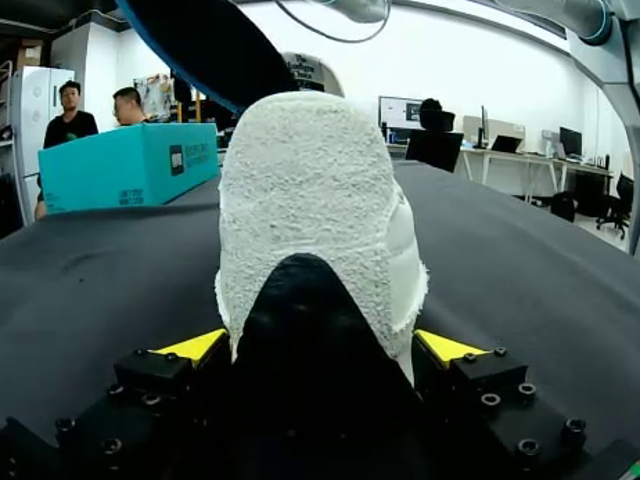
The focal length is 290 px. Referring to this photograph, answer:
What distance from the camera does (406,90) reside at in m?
2.877

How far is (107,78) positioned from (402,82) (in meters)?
3.622

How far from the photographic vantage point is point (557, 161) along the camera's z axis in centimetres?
268.4

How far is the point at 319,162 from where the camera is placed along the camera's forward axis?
0.075 metres

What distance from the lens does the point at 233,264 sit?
0.301 feet

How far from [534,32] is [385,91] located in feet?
7.624

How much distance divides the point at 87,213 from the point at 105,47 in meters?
3.773

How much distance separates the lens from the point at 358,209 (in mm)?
78

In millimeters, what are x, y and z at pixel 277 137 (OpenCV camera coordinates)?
(-11, -27, 74)

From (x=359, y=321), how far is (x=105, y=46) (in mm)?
4233

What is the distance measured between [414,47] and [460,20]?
827mm

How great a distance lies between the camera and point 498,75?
2760 millimetres

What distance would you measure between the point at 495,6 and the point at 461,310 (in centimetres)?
376.2

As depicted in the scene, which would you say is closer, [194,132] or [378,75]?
[194,132]

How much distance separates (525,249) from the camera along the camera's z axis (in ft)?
0.841

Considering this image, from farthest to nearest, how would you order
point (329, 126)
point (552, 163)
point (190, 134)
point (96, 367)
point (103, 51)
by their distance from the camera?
point (552, 163)
point (103, 51)
point (190, 134)
point (96, 367)
point (329, 126)

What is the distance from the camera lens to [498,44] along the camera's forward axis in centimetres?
260.3

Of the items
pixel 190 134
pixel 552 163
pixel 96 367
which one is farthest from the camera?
pixel 552 163

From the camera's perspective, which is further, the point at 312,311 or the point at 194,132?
the point at 194,132

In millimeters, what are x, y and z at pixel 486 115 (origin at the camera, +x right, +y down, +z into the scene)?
(1894, -1388, 2703)

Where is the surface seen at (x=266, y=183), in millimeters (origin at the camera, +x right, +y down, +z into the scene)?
(-15, -15, 78)

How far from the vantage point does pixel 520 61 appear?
8.719 ft
